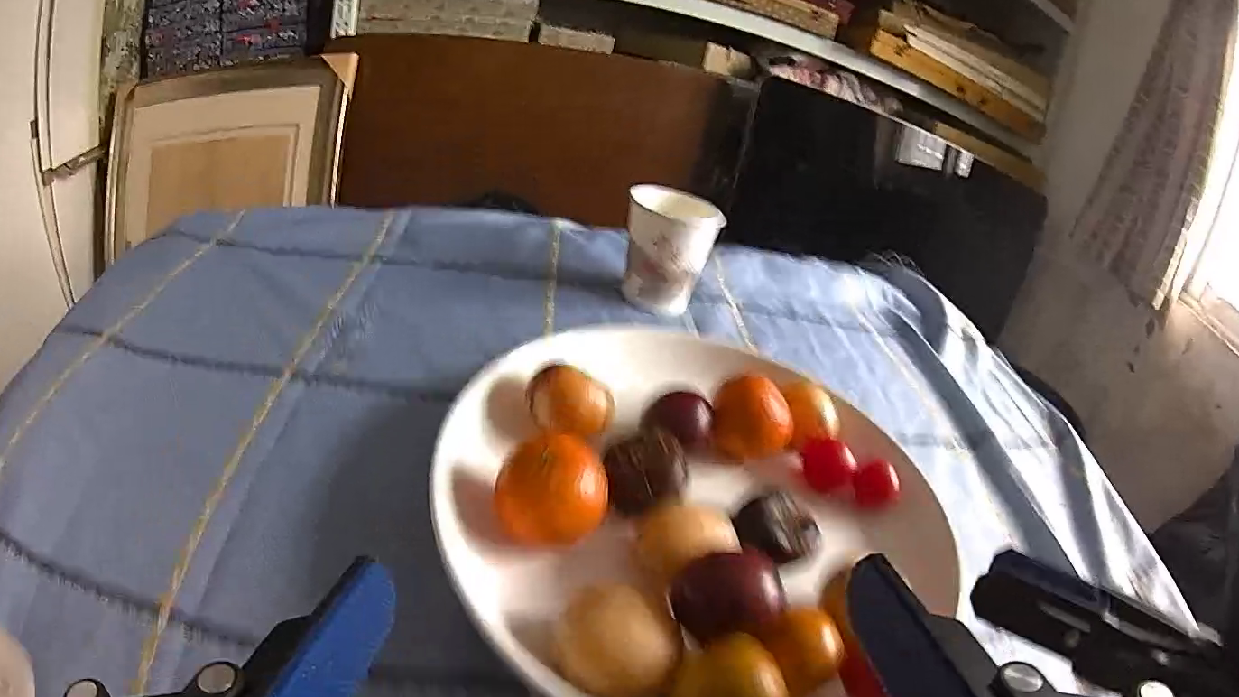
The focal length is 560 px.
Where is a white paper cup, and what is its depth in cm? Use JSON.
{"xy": [675, 229], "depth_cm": 38.4}
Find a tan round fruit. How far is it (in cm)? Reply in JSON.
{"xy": [675, 535], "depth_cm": 21.2}
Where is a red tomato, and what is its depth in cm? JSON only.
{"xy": [826, 458], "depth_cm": 28.3}
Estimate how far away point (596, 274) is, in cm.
46.2
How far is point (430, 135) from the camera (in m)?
1.030
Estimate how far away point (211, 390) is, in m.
0.257
